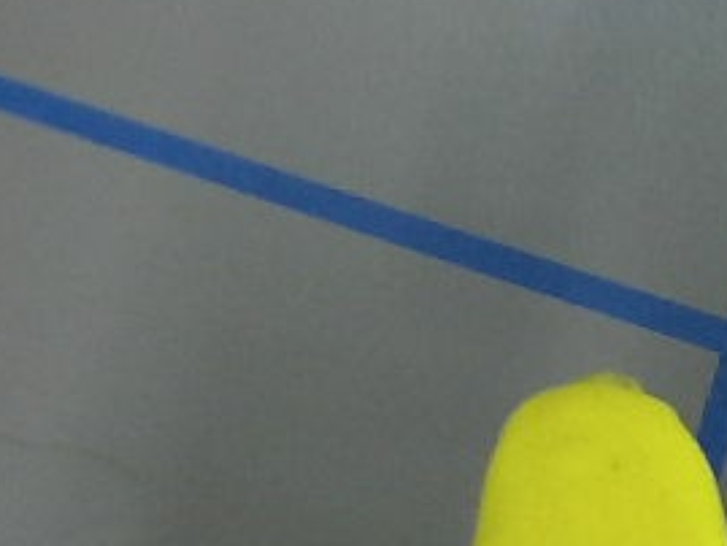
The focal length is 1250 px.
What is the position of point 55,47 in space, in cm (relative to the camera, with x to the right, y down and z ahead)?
(-9.3, -6.9, 39.0)

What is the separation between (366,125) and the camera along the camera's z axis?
1.237 ft

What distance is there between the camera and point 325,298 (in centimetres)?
37.3

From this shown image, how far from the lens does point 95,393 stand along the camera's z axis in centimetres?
37.7

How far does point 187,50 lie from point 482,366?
13.1 centimetres

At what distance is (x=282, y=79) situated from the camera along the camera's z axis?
381mm

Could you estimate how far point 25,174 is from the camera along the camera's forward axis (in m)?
0.386

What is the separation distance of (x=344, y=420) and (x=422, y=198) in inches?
2.72

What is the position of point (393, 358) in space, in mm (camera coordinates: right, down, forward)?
(9, 25, 369)

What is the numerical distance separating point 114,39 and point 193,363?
0.102 metres

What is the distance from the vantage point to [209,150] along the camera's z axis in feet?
1.250

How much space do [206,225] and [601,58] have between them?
0.129 m

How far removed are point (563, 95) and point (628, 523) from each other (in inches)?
8.94

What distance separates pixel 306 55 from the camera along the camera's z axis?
0.381 metres

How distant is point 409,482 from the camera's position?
0.365 meters

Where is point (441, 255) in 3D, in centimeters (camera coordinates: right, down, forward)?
(2.3, -0.5, 37.0)

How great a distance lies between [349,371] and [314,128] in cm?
7.4

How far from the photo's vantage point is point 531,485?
173mm
